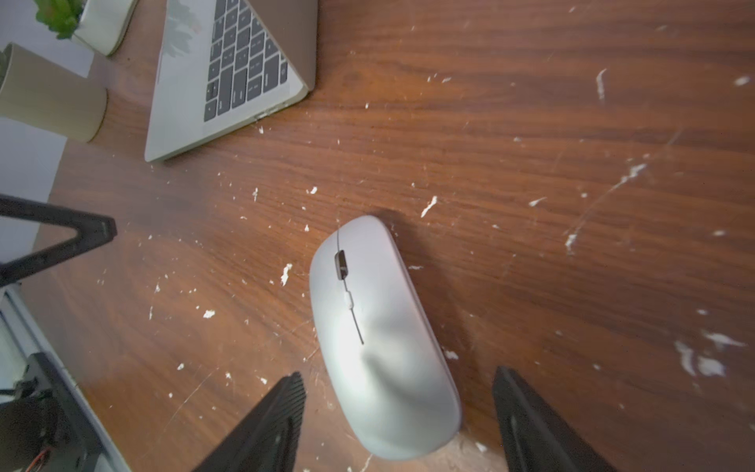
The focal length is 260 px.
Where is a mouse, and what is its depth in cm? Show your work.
Location: (391, 380)
Edge pixels: (325, 364), (428, 320)
Size in the image = √((428 - 325)² + (364 - 320)²) = 112 px
True size ≈ 5.3 cm
Depth = focal length · true size / size in the image = 260 · 5.3 / 112 = 12.3 cm
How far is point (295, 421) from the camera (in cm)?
9.0
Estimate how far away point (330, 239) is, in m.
0.144
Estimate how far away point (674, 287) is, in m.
0.098
